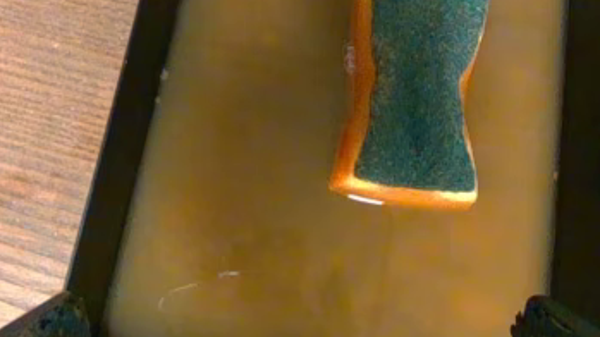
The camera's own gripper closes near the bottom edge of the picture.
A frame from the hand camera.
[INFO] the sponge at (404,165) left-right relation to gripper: right
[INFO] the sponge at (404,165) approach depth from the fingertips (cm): 11.1
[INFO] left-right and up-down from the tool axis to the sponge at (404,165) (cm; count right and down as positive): 3.9, 3.3
